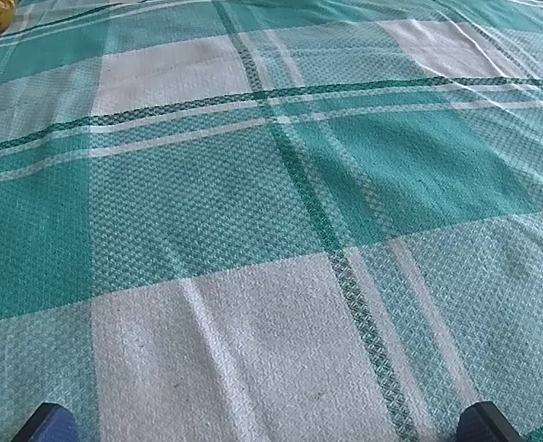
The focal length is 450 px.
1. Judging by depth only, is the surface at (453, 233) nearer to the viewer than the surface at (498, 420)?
no
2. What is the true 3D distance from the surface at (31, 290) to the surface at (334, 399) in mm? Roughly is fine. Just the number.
101
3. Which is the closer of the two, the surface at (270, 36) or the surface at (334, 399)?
surface at (334, 399)
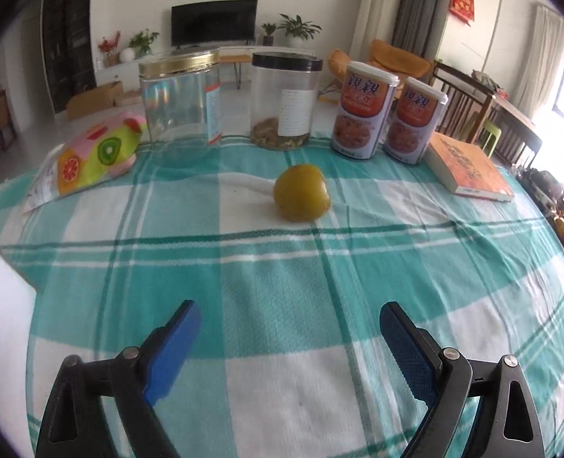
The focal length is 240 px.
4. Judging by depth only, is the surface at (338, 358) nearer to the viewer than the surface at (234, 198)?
yes
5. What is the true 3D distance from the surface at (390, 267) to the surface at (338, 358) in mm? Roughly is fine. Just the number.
91
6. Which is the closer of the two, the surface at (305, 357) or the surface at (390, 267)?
surface at (305, 357)
